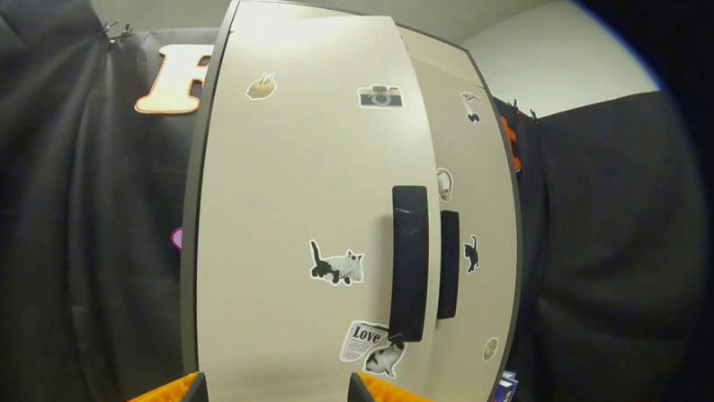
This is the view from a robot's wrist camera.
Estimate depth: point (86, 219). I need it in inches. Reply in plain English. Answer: Seen from the camera, point (86, 219) lies at a depth of 17.0 in.
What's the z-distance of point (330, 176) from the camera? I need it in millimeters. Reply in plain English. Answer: Seen from the camera, point (330, 176) lies at a depth of 284 mm.
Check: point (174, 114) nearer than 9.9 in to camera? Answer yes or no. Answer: No.
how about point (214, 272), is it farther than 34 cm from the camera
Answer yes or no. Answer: No.
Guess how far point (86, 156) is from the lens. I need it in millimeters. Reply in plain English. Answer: In this image, the depth of point (86, 156) is roughly 459 mm.
